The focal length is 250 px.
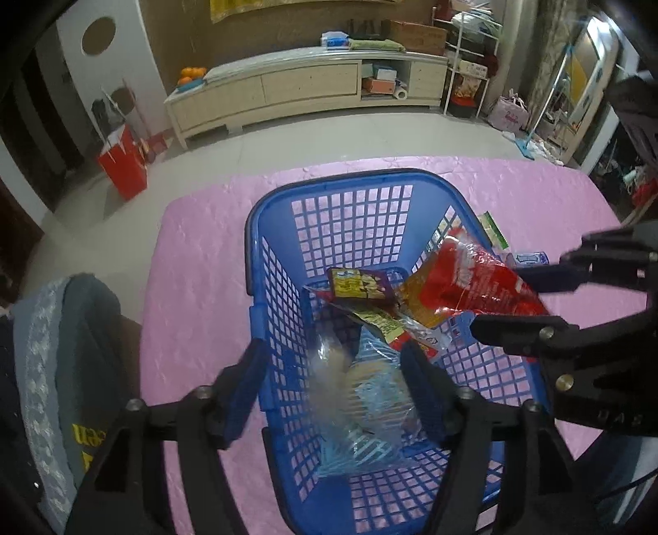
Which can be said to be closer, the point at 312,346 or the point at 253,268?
the point at 253,268

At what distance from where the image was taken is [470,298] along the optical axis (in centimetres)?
12.3

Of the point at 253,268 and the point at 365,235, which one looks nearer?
the point at 253,268

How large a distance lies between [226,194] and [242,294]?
191mm

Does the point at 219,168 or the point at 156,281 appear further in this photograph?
the point at 219,168

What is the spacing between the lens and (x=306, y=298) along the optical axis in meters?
0.285

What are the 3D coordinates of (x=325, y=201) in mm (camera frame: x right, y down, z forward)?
(-6, -63, 208)

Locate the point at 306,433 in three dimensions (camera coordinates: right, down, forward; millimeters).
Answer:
(-20, 120, 167)

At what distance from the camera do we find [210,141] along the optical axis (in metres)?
1.251

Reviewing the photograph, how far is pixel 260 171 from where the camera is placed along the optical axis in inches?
42.19

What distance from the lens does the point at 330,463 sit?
0.496ft

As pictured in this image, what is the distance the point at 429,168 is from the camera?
39.7cm

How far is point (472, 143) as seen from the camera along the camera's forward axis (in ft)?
3.941

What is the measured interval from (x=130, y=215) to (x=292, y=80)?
1137 millimetres

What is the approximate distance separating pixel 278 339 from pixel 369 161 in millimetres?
348

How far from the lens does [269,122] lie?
50.88 inches

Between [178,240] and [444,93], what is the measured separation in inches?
70.24
